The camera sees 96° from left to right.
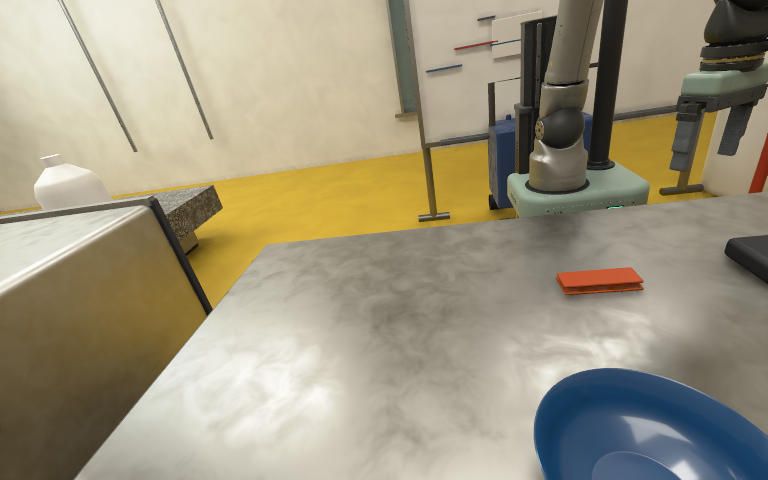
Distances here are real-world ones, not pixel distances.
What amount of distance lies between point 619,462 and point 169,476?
504 mm

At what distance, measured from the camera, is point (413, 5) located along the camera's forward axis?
2.048 m

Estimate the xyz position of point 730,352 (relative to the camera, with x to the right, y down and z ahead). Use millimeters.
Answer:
(437, 142, 440)

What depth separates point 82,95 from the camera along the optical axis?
15.591ft

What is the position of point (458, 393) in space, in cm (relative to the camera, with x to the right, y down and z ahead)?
(9.7, 20.0, 45.5)

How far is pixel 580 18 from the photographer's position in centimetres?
73.7

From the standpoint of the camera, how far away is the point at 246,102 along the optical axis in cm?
456.0

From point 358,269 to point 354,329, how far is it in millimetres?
193

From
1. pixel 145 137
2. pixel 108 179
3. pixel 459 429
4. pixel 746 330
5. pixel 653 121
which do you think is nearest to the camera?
pixel 459 429

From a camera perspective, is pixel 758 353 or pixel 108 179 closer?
pixel 758 353

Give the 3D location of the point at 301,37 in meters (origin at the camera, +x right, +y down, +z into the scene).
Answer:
(-0.977, -2.398, 4.131)

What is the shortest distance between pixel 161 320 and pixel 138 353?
0.137 metres

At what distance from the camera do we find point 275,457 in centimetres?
42.1

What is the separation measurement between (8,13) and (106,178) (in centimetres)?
217.2

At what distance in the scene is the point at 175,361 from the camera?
1.986ft

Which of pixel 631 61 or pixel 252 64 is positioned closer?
pixel 631 61

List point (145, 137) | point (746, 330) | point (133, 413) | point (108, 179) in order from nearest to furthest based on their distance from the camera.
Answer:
point (746, 330)
point (133, 413)
point (145, 137)
point (108, 179)

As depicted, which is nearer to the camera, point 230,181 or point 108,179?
point 230,181

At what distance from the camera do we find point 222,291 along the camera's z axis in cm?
230.7

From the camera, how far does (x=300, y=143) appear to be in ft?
15.563

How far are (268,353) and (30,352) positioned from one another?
75.9 centimetres

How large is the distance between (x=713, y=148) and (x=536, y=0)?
1503 millimetres

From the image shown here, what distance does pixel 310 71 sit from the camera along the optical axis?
4.298 m
